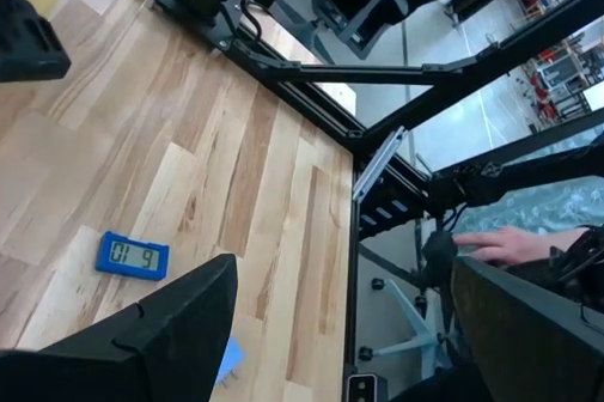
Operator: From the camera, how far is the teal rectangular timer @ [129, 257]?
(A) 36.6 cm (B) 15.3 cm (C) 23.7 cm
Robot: A
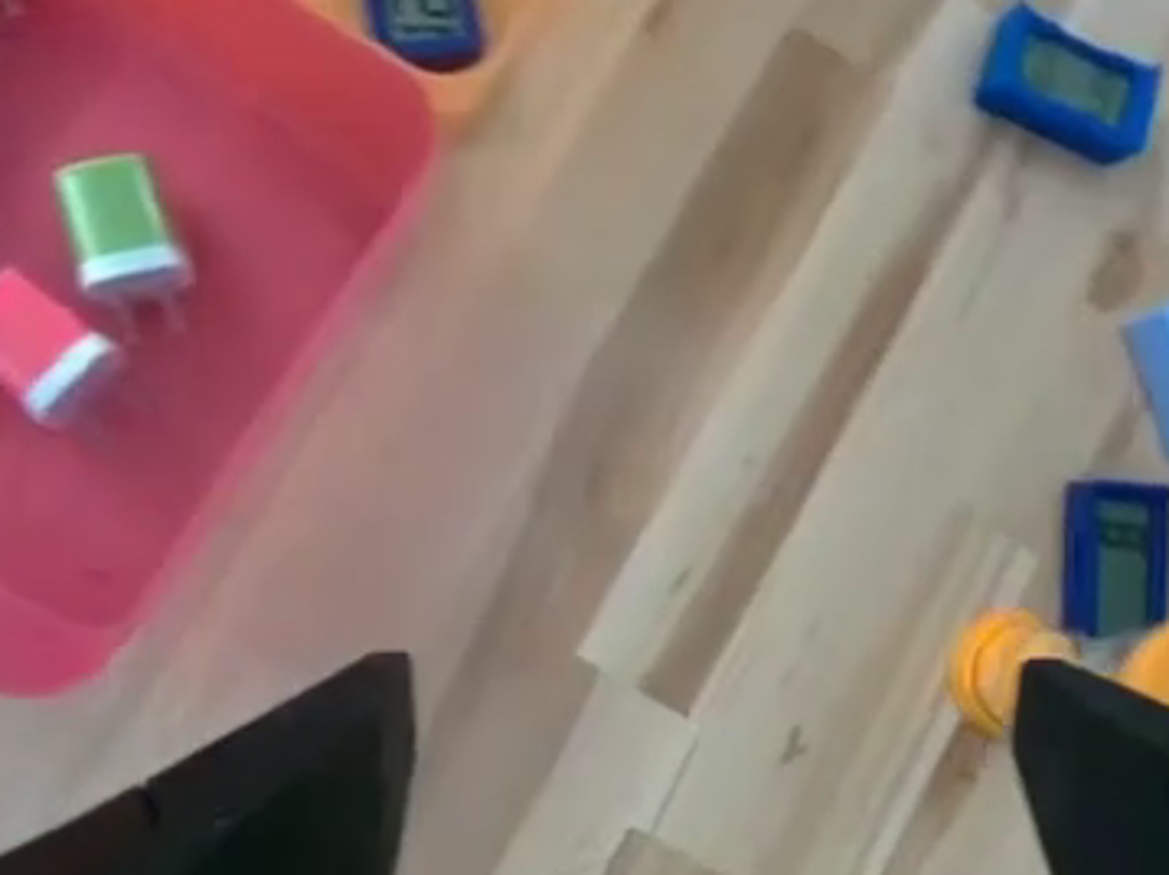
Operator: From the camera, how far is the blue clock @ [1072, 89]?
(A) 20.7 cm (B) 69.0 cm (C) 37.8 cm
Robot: C
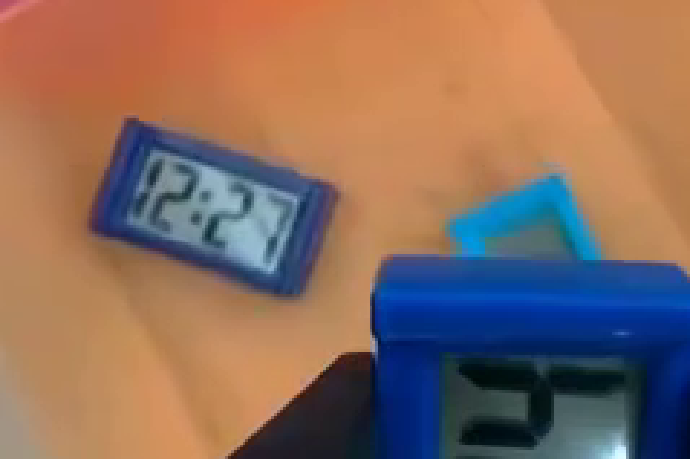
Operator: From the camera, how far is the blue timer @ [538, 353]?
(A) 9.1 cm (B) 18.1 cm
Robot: A
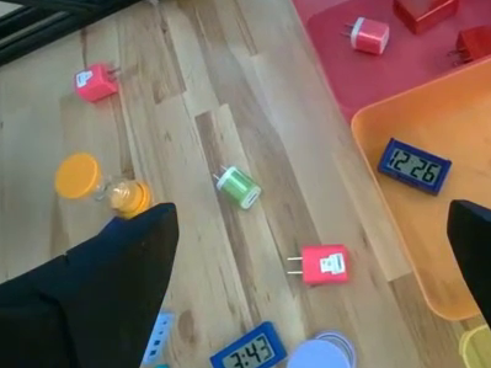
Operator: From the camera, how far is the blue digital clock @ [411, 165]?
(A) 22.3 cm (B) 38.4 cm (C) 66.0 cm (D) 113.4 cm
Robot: B
